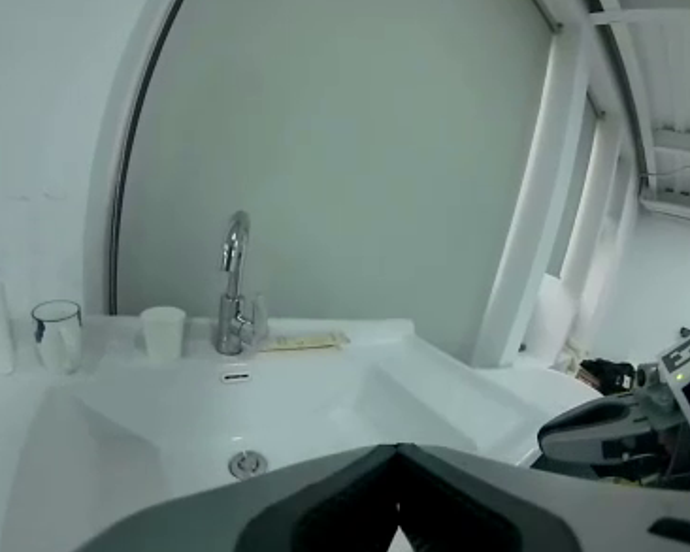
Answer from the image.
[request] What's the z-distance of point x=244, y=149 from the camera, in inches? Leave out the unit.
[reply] 25.9
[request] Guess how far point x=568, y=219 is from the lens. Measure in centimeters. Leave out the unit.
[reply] 174.9
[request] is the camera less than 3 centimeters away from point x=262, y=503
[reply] no
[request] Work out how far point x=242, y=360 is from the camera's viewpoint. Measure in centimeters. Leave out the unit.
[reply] 51.1
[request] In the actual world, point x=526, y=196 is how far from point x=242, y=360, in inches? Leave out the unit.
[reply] 59.0
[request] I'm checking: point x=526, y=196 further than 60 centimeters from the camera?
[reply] yes
